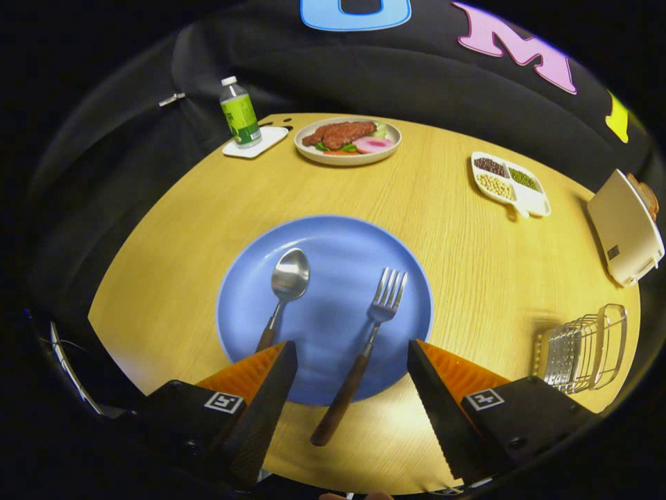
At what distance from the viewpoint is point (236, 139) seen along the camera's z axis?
41.6cm

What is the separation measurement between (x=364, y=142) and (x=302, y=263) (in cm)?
29.8

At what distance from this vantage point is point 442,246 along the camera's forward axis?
0.239 m

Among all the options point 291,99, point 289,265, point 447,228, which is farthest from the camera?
point 291,99

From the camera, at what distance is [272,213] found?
29.8 cm

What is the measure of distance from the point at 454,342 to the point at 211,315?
25.0cm

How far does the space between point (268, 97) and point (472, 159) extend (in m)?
0.630

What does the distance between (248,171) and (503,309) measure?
1.494 feet

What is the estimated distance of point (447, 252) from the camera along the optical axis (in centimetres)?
23.4

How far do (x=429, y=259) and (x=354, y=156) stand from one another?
8.41 inches

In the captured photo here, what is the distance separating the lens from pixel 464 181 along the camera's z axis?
312 millimetres

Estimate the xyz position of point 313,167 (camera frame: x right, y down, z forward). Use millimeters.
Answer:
(-34, -158, 358)

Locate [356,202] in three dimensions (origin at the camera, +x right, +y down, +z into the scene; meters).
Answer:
(0.031, -0.073, 0.295)

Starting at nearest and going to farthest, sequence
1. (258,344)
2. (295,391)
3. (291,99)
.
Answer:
1. (295,391)
2. (258,344)
3. (291,99)

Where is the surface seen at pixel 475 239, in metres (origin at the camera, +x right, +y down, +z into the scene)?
(0.174, -0.016, 0.240)

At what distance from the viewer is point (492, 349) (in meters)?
0.160

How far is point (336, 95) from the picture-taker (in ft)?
1.619

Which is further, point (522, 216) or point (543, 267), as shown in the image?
point (522, 216)

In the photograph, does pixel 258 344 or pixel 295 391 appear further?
pixel 258 344

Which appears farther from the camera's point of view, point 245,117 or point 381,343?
point 245,117

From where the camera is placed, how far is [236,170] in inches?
15.24

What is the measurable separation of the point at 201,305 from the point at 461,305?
28.1 cm

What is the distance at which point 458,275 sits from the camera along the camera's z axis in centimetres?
21.5
